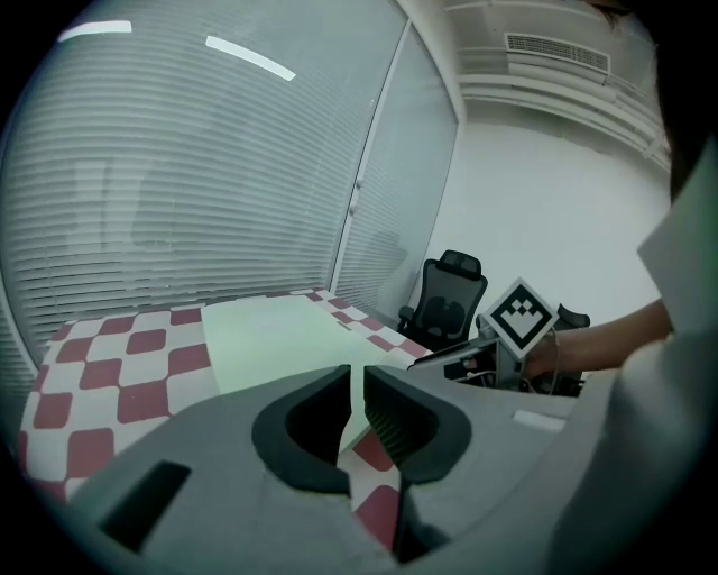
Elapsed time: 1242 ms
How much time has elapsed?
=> The elapsed time is 1242 ms.
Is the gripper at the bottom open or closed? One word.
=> Closed
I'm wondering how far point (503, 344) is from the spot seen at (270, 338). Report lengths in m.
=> 0.328
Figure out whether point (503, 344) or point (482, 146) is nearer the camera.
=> point (503, 344)
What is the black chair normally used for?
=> It is normally used for sitting on.
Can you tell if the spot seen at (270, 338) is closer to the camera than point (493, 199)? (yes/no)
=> yes
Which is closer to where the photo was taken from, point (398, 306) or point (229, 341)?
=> point (229, 341)
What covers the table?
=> A red and white checkered cloth
